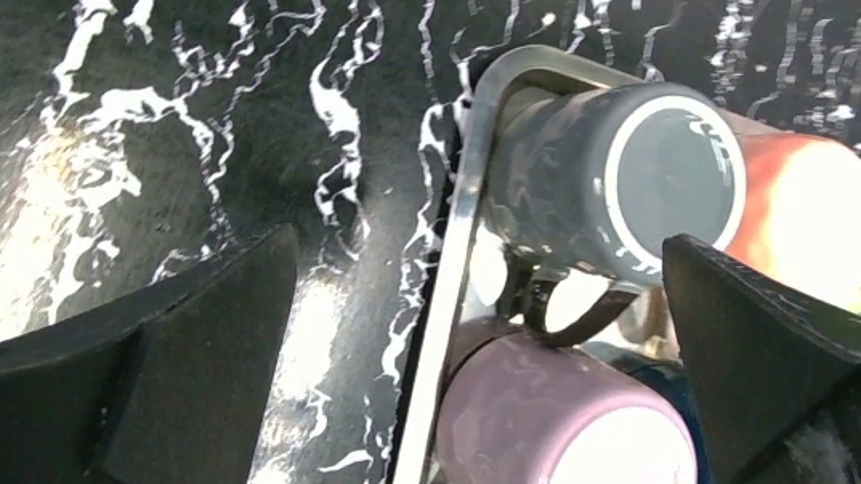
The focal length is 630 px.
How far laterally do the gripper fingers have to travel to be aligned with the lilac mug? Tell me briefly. The TCP must translate sideways to align with the lilac mug, by 27 millimetres right.
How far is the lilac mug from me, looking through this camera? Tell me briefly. The lilac mug lies at roughly 228 millimetres from the camera.
